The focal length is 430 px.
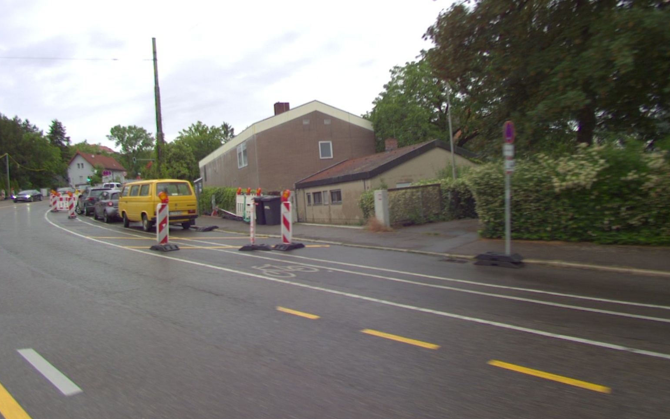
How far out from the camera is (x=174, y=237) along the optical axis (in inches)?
432

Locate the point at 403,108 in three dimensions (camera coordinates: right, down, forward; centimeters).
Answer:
(635, -919, 4106)

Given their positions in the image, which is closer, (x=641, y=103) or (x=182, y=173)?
(x=641, y=103)

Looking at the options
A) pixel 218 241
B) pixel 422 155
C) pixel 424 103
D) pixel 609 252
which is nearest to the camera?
pixel 609 252

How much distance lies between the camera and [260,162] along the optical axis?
113 ft

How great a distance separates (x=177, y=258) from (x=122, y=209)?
853 cm

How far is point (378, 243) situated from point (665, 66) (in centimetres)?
733

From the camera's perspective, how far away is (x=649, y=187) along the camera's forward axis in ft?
29.6

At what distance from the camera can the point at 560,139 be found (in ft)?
36.6

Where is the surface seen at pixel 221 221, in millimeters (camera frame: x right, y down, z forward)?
(-5137, 525, 19188)

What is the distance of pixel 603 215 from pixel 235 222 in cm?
1345

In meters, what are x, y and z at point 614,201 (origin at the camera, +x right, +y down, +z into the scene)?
(5.65, -0.17, 9.39)

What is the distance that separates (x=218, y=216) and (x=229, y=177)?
2418 cm

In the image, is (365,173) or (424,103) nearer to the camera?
(365,173)

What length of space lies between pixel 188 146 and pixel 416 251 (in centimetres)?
7256

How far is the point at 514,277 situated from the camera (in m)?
8.06

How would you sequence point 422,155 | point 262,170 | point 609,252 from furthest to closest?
point 262,170 → point 422,155 → point 609,252

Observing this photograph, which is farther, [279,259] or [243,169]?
[243,169]

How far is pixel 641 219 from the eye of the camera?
933cm

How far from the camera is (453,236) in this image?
41.5ft

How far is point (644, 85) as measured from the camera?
33.2 ft

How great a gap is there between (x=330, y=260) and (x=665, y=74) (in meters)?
8.04

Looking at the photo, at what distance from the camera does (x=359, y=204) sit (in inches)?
1059
